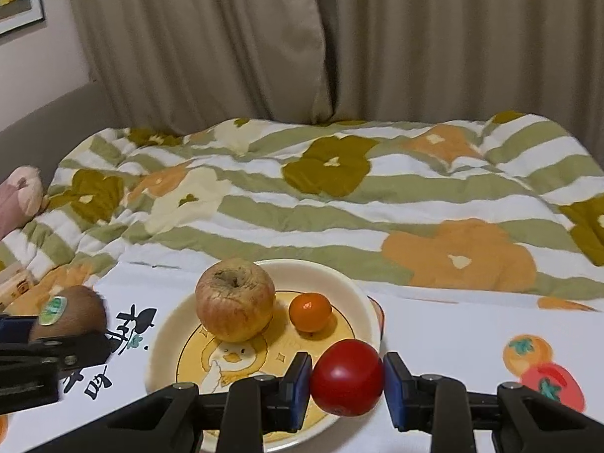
If the column index for the apple were accidentally copied from the red tomato at (348, 384), would it be too small or too large, with columns numbered left to right?
[A] too small
[B] too large
B

If each had a box made to fit it snugly and you swapped their boxes, which would not fit in its new box, the apple or the small orange at (310, 312)?
[A] the apple
[B] the small orange
A

To set a cup down as far from the kiwi as possible, which side of the image should it go on, left or right?
[A] left
[B] right
B

Would the red tomato at (348, 384) need a longer hook than the small orange at (310, 312) to pull it in to the camera?
[A] yes
[B] no
B

In a re-render with exponential distance fog, which would show stronger contrast, the apple or the kiwi?
[A] the apple
[B] the kiwi
B

If the kiwi were nudged slightly to the right from the camera's view, would the kiwi and the small orange at (310, 312) end up closer together or further apart?
[A] further apart
[B] closer together
B

